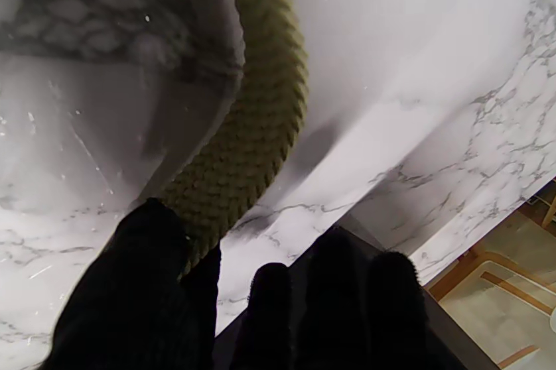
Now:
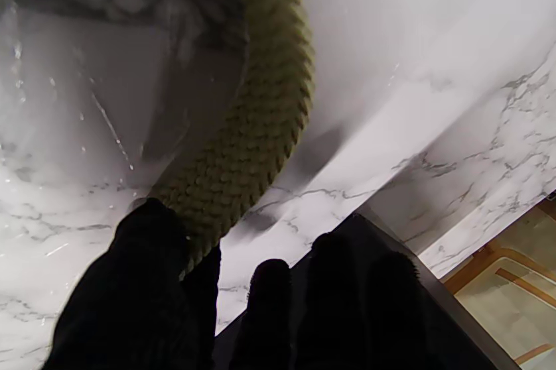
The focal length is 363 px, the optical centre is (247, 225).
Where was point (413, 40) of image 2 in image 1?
[380, 64]
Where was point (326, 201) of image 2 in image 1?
[306, 215]
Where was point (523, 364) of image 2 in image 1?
[508, 366]
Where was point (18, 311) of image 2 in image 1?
[3, 332]
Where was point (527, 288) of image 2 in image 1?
[511, 291]
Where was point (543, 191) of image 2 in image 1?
[522, 197]
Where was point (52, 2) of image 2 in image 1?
[29, 45]
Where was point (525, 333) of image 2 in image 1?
[511, 335]
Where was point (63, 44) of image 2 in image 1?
[40, 83]
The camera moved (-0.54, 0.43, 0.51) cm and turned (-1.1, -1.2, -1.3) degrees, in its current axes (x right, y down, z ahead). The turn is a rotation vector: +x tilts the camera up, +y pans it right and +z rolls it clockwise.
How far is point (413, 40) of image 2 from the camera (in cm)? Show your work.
Same point in image 1: (380, 64)
Lens distortion: small
Corrected for the turn = (380, 64) rotated by (1.1, 1.2, 1.3) degrees = (394, 57)
Parallax in x = 394 − 413 = -19 px
Pixels from centre = 394 − 247 = 147 px
Depth = (focal length × move right − pixels from centre × move ahead) ÷ parallax = (363 × (-0.54) − 147 × 0.51) ÷ (-19) = (-196.02 − 74.97) ÷ (-19) = -270.99 ÷ (-19) = 14.3 cm
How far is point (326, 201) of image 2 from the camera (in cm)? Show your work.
Same point in image 1: (306, 215)
Lens distortion: small
Corrected for the turn = (306, 215) rotated by (1.1, 1.2, 1.3) degrees = (314, 209)
Parallax in x = 314 − 326 = -12 px
Pixels from centre = 314 − 247 = 67 px
Depth = (focal length × move right − pixels from centre × move ahead) ÷ parallax = (363 × (-0.54) − 67 × 0.51) ÷ (-12) = (-196.02 − 34.17) ÷ (-12) = -230.19 ÷ (-12) = 19.2 cm
